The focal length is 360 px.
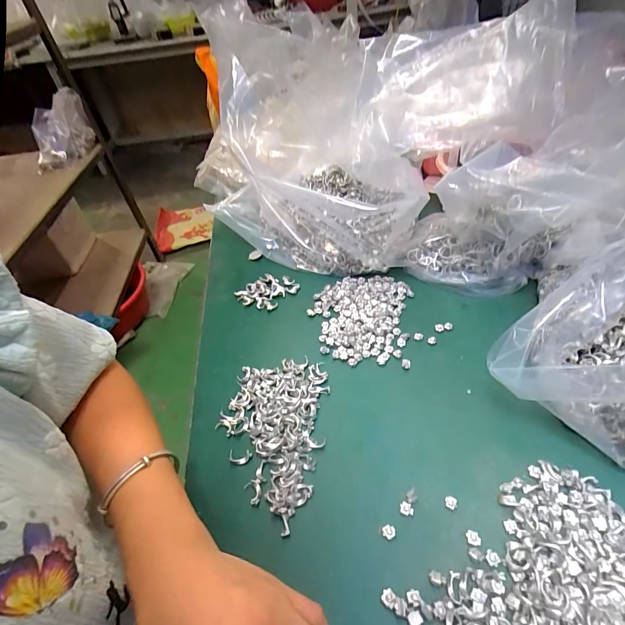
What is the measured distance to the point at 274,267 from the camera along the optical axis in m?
0.523

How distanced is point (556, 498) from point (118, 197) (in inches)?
101.43

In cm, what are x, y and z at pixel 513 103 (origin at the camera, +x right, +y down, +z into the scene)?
(25.9, -27.0, 46.8)

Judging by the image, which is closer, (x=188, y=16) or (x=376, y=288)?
(x=376, y=288)

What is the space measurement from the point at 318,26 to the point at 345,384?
3.213 feet

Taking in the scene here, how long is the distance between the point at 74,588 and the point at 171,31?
2.634 metres

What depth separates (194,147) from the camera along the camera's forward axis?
7.665 feet

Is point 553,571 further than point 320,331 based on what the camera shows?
No

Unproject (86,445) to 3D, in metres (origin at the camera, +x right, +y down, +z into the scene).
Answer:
(-0.172, 0.101, 0.276)

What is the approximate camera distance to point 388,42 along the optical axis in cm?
48.4

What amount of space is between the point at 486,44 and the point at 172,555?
1.952 ft

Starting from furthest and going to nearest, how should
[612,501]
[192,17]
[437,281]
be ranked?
[192,17]
[437,281]
[612,501]

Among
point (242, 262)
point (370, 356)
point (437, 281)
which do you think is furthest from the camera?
point (242, 262)

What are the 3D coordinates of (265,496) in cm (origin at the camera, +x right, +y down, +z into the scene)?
(-3.9, 15.3, 30.0)

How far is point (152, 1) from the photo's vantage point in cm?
207.0

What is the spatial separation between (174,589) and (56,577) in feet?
0.200

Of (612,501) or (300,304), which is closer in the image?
(612,501)

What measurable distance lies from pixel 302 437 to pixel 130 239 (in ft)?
5.151

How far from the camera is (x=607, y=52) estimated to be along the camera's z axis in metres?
0.572

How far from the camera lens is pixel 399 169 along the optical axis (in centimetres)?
44.6

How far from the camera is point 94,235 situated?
1.570 metres

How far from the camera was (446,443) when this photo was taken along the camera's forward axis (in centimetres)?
32.6

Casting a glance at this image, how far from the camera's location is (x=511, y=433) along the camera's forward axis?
0.324 m
